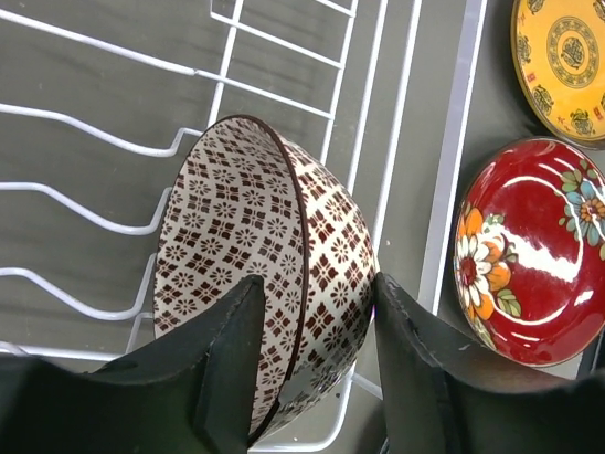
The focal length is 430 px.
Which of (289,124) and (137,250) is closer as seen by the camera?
(137,250)

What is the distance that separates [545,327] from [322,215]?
25.9 centimetres

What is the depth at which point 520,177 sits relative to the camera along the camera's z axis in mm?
295

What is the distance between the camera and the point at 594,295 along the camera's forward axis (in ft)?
1.03

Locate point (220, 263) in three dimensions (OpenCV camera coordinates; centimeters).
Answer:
(-3.7, 1.7, 19.8)

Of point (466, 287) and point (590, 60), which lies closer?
point (466, 287)

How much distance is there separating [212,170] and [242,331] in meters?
0.11

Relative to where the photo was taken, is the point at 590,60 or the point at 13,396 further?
the point at 590,60

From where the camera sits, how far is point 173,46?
0.23 metres

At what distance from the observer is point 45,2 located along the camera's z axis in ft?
0.68

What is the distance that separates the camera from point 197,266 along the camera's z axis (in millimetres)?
198

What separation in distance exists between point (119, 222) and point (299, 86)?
12.5 centimetres

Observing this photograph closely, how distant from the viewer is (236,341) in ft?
0.29

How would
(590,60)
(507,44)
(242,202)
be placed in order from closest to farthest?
(242,202) → (507,44) → (590,60)

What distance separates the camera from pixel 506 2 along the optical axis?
30.6 centimetres

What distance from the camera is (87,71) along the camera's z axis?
214 millimetres

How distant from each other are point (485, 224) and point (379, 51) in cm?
13.4

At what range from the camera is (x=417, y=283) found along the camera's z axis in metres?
0.28

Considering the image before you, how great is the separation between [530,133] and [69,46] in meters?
0.30

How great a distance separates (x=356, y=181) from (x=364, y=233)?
129mm

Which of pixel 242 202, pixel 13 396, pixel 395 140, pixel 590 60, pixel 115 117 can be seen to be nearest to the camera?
pixel 13 396

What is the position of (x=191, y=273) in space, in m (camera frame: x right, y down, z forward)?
(-0.050, 0.021, 0.197)

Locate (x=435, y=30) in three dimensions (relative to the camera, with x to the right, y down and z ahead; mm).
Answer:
(89, -131, 285)
